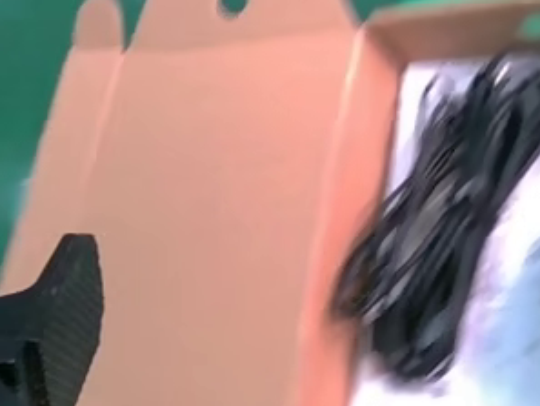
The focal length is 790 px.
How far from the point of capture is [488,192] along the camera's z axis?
0.398 meters

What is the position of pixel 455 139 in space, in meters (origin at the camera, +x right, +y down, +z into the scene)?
(0.098, -0.033, 0.414)

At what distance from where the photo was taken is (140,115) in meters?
0.505

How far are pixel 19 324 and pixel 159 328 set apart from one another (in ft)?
1.051

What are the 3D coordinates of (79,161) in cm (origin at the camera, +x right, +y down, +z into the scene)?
(-12.4, -2.7, 52.0)

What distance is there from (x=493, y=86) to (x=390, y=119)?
6.5 centimetres

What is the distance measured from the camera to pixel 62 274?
0.140 m

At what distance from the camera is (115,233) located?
0.481 metres

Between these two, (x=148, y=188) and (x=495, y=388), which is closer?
(x=495, y=388)

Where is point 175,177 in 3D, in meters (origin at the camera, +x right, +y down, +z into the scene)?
(-0.056, -0.015, 0.472)

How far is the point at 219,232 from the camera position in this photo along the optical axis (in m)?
0.441

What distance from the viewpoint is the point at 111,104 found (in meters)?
0.525

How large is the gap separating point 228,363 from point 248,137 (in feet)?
0.418

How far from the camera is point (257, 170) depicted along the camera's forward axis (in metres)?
0.441

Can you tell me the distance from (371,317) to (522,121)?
0.416 feet

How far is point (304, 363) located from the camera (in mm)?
398

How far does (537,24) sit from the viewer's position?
400 millimetres

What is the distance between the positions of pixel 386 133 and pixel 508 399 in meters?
0.161
